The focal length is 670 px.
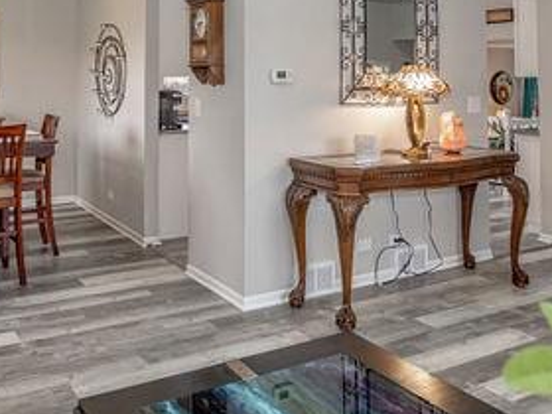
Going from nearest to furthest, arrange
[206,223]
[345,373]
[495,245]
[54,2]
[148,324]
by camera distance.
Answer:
[345,373]
[148,324]
[206,223]
[495,245]
[54,2]

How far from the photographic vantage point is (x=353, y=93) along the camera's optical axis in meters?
4.35

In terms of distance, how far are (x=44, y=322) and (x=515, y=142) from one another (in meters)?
4.75

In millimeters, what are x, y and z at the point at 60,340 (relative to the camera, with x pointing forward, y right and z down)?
(3465, -1140, 699)

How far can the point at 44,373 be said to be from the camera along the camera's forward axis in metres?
3.06

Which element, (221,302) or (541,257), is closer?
(221,302)

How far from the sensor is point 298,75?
4145 millimetres

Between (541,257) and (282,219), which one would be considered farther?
(541,257)

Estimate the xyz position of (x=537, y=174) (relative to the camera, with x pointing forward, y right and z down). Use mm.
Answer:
(6172, 2363, -300)

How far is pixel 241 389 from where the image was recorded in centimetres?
196

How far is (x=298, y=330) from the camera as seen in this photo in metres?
3.71

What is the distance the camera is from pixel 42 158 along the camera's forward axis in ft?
16.4

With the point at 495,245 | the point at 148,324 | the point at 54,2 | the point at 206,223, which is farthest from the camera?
the point at 54,2

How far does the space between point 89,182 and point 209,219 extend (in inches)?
118

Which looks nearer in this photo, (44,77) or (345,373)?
(345,373)

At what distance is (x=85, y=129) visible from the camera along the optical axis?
7.14m

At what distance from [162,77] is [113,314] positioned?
2.58 metres

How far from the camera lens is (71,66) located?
730 cm

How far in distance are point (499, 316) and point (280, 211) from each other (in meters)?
1.41

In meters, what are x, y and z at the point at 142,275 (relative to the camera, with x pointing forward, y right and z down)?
(4.71, -0.95, 0.48)

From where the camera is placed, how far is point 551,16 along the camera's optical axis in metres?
5.42

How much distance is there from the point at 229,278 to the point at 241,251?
0.24m

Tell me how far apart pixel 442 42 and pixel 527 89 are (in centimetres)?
288
